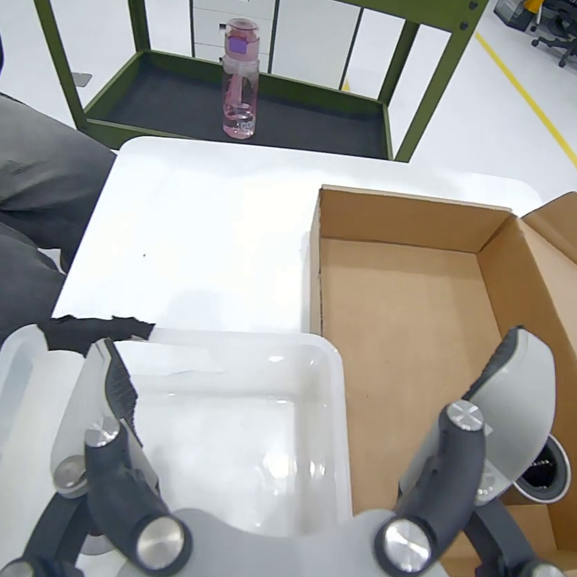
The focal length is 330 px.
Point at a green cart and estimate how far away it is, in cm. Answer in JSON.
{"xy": [310, 123], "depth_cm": 81.2}
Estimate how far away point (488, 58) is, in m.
2.42
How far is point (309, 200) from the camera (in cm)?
40.8
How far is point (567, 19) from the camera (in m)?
2.76
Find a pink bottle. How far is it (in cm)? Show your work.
Position in the image: (242, 80)
Edges: (223, 78), (258, 78)
Size in pixels = 258 - 223 = 35 px
Physical size ≈ 7.3 cm
Depth = focal length * physical size / size in pixels = 330 * 7.3 / 35 = 68.8 cm
